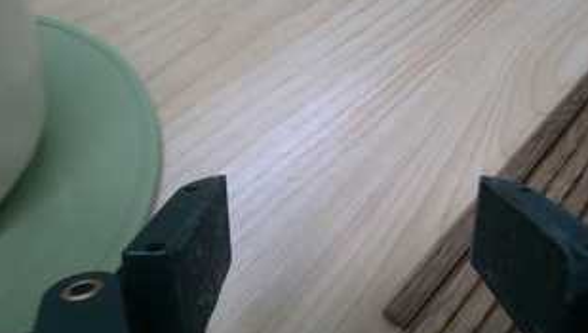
Please tell me the depth of the point at x=204, y=4 as seen from the camera. Answer in centimeters. Round it.
19
What's the distance to the point at x=429, y=326 from the camera position? Answer in centimeters. Round it.
12
Estimate, in the real 3D scene, the distance from the point at x=65, y=263 to the point at x=429, y=326. Answer in centimeters. Round it.
11
I need to know which of the point at x=292, y=2 and the point at x=345, y=236 is farther from the camera.
point at x=292, y=2
how far away is the point at x=65, y=263 from the camera in this shot
Answer in centimeters. Round it.
12
What's the distance to the point at x=518, y=265 from the camera position? Answer in centimeters. Round it.
8
how far between the point at x=480, y=65 and the point at x=292, y=2
Answer in centimeters. Round it.
9
Can you tell how far the point at x=480, y=65 is from the camera? Answer in centimeters. Round it.
18
